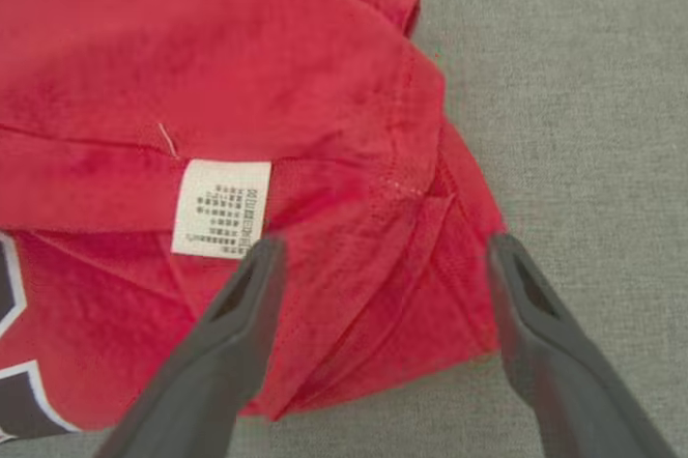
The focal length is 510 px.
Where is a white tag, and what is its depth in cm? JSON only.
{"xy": [224, 185], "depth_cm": 16.0}
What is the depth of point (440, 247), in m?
0.169
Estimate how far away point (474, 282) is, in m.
0.168
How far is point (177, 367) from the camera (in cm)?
7.6
